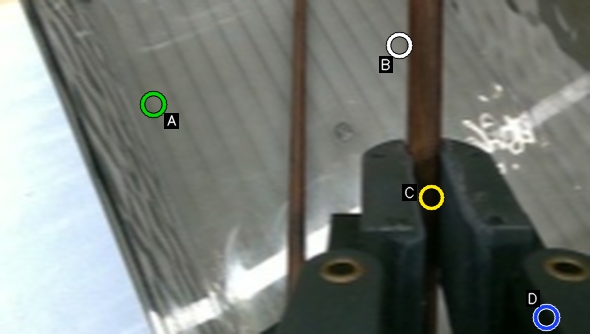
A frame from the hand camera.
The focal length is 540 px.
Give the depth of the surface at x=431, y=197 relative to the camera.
3.8 inches

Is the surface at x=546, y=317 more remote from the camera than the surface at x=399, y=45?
no

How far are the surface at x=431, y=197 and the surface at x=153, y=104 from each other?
6.5 inches

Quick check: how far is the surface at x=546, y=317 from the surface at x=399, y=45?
7.4 inches

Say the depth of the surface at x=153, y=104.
9.2 inches

